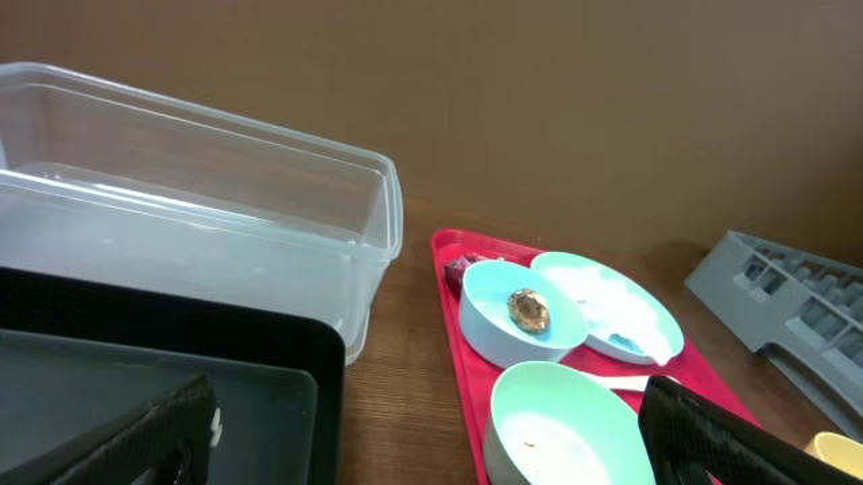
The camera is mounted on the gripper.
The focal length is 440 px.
How far the fingers are from the pale blue bowl near 495,278 (centimetres)?
34.0 centimeters

How deep is the yellow cup relative to the fingertips, in the gripper's pointing direction (centimetres)?
12.7 centimeters

How far must I translate sideways so my jaws align with the yellow cup (centimetres)?
26.5 centimeters to the right

